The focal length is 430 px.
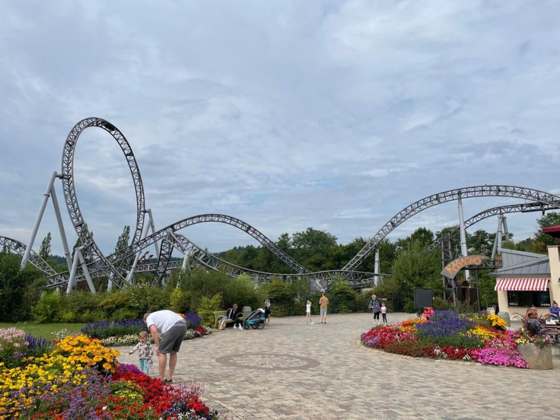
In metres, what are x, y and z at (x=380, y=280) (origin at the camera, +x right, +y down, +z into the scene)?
(10.42, 7.25, 44.44)

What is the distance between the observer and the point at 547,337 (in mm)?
11570

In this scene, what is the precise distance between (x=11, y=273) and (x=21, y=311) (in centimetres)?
228

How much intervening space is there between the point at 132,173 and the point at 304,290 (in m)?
21.4

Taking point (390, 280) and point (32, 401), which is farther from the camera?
point (390, 280)

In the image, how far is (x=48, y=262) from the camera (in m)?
71.4

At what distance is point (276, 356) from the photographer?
41.9ft

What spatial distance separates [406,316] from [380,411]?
83.4 feet

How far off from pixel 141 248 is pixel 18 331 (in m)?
32.3

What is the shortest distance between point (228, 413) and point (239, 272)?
3670cm

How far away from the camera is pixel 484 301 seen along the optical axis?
3697cm

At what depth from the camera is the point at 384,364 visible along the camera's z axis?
11.7 metres

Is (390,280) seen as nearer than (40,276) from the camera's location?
No

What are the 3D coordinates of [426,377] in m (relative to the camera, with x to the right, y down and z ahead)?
(3.41, 3.88, 9.98)

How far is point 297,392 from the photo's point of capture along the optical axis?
8164 millimetres

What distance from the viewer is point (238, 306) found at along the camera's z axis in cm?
2548

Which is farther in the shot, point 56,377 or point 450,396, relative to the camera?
point 450,396

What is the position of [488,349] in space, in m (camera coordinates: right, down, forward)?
(5.85, 3.91, 12.10)

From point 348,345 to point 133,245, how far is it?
29.6m

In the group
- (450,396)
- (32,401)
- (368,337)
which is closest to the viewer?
(32,401)

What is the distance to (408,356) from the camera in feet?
42.5

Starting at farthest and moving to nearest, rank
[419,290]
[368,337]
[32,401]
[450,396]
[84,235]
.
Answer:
[84,235] → [419,290] → [368,337] → [450,396] → [32,401]

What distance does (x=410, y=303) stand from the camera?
35906 millimetres
